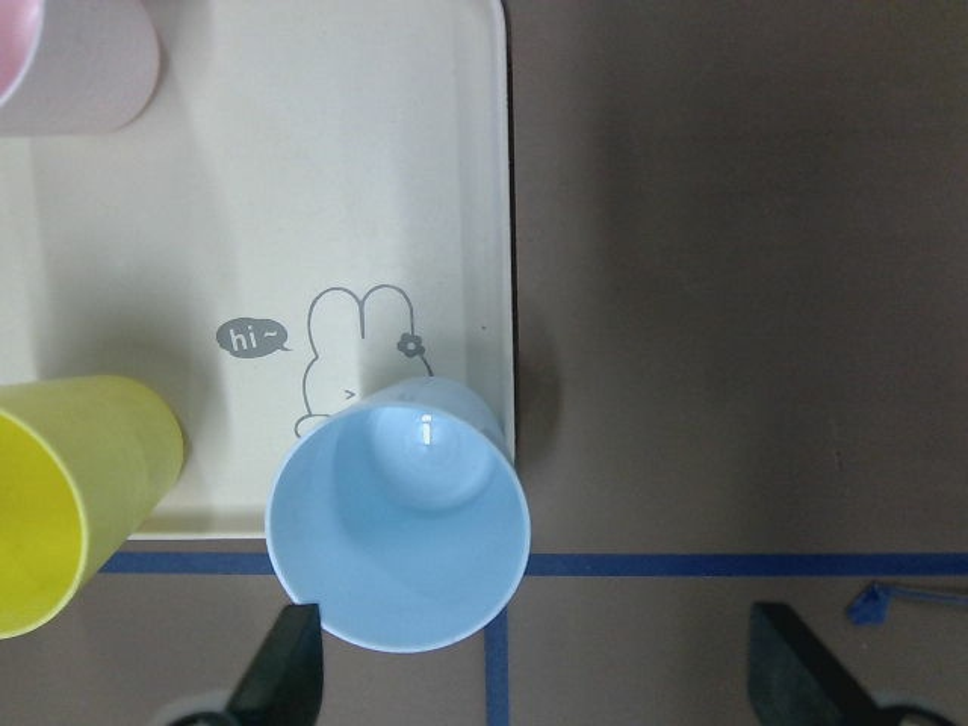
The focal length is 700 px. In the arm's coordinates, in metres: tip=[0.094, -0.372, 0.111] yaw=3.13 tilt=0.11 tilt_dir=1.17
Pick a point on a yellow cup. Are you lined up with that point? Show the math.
Yellow cup: pixel (61, 501)
Spot straight below the gripper: (536, 533)
Gap right in the image ≈ -0.180 m
Gap up in the image ≈ -0.013 m (measured in the arm's xy plane; from this camera angle, the point appears above the landing spot)
Image right, in the arm's axes = (cos(yaw), sin(yaw)) = (cos(3.13), sin(3.13)) = (-1.000, 0.012)
Image up, in the arm's axes = (-sin(yaw), cos(yaw)) = (-0.012, -1.000)
Move = gap right × image right + gap up × image up = -0.180 × (-1.000, 0.012) + (-0.013) × (-0.012, -1.000) = (0.180, 0.011) m
Goal = tip + move = (0.094, -0.372) + (0.180, 0.011) = (0.274, -0.361) m
Distance to move = √(0.180² + 0.011²) = 0.180 m
Lined up (within 0.02 m)? 0.180 ≥ 0.02, so no
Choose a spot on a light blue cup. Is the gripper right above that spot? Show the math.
Light blue cup: pixel (397, 516)
Spot straight below the gripper: (536, 533)
Gap right in the image ≈ -0.051 m
Gap up in the image ≈ -0.020 m (measured in the arm's xy plane; from this camera angle, the point appears above the landing spot)
Image right, in the arm's axes = (cos(yaw), sin(yaw)) = (cos(3.13), sin(3.13)) = (-1.000, 0.012)
Image up, in the arm's axes = (-sin(yaw), cos(yaw)) = (-0.012, -1.000)
Move = gap right × image right + gap up × image up = -0.051 × (-1.000, 0.012) + (-0.020) × (-0.012, -1.000) = (0.051, 0.019) m
Goal = tip + move = (0.094, -0.372) + (0.051, 0.019) = (0.145, -0.353) m
Distance to move = √(0.051² + 0.019²) = 0.054 m
Lined up (within 0.02 m)? 0.054 ≥ 0.02, so no
